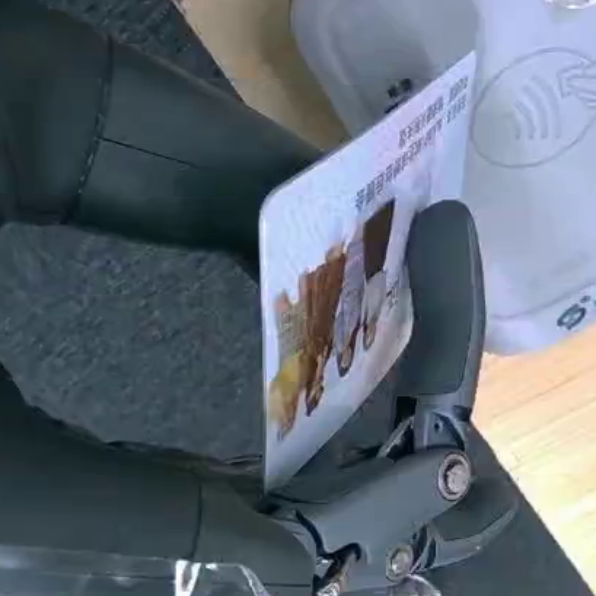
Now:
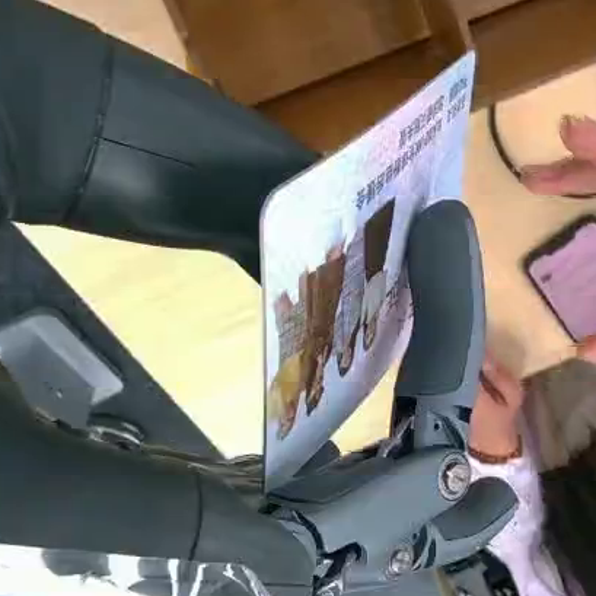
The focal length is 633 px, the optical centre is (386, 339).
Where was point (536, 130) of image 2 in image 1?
out of view
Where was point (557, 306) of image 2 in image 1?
out of view
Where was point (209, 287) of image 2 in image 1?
out of view
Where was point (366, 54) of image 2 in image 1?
out of view
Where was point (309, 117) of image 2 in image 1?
out of view
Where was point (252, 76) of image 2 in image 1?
out of view
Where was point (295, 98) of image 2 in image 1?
out of view
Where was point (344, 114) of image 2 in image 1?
out of view
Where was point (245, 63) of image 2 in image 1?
out of view
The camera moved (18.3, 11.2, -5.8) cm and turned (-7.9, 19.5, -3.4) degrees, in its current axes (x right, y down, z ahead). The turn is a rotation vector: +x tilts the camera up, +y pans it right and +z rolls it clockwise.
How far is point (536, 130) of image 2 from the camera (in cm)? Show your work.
Match in image 1: out of view, so can't triangulate
Depth ≈ 44.0 cm
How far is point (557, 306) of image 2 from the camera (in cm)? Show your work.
Match in image 1: out of view, so can't triangulate
Depth ≈ 57.0 cm
